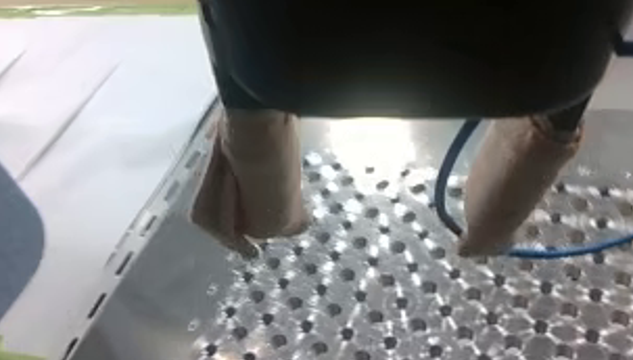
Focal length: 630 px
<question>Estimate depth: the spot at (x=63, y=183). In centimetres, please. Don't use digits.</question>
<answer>Seventy-nine centimetres.</answer>
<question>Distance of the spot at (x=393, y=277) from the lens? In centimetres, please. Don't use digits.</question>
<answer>Thirty centimetres.</answer>
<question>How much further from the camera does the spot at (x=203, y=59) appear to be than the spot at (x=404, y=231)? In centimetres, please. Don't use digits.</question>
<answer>Sixty centimetres.</answer>
